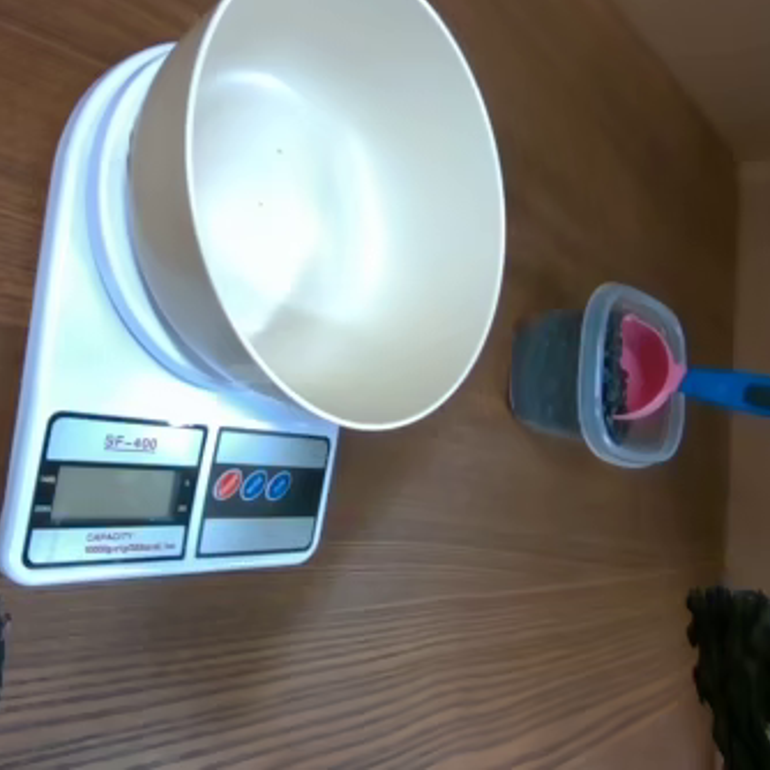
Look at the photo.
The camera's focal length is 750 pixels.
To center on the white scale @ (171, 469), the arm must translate left.
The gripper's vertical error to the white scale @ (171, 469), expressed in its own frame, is 98 mm down.
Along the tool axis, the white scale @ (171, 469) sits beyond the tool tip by 176 mm.
